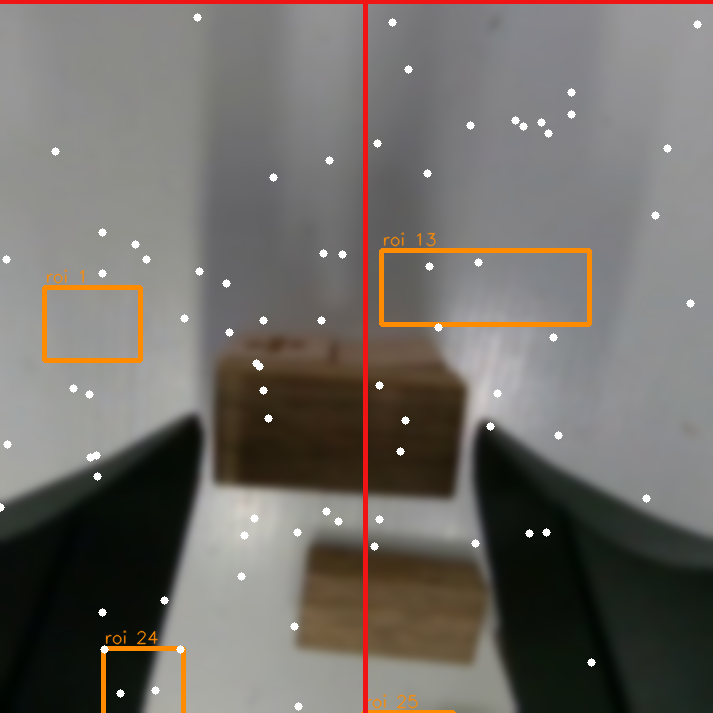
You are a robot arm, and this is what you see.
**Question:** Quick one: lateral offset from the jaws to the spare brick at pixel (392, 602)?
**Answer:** right 0.018 meters

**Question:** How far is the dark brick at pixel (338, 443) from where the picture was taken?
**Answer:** approx. 0.139 meters

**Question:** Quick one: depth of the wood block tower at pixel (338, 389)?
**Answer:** approx. 0.136 meters

